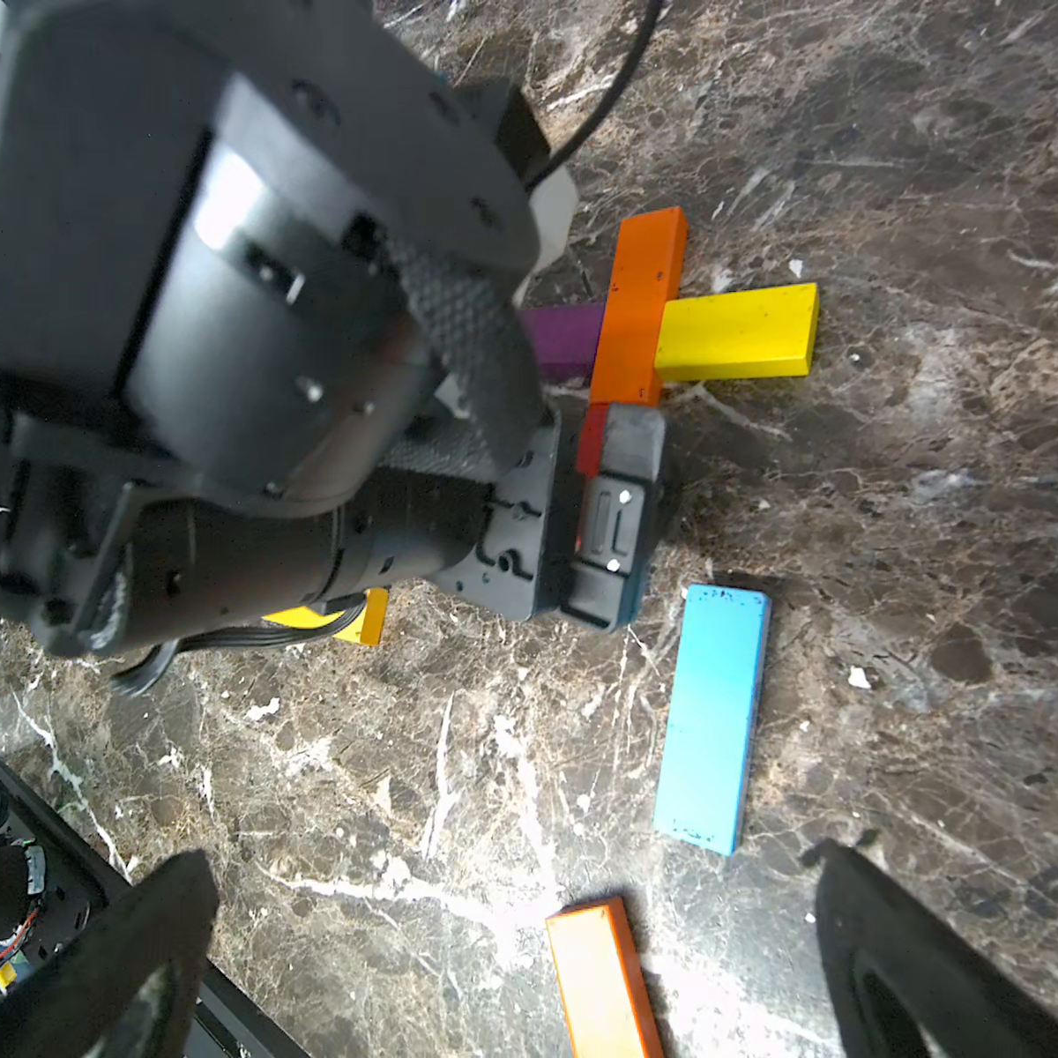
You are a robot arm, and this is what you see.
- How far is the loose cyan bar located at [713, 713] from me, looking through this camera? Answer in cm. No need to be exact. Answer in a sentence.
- Measured from the camera, the loose cyan bar located at [713, 713] is 22 centimeters away.
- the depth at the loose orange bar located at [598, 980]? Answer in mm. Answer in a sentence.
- The loose orange bar located at [598, 980] has a depth from the camera of 218 millimeters.
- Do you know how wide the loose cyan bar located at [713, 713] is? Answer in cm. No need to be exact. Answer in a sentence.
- The estimated width of the loose cyan bar located at [713, 713] is 3 centimeters.
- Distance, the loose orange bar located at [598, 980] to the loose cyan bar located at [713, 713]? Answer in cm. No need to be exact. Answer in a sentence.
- distance from the loose orange bar located at [598, 980] to the loose cyan bar located at [713, 713] is roughly 10 centimeters
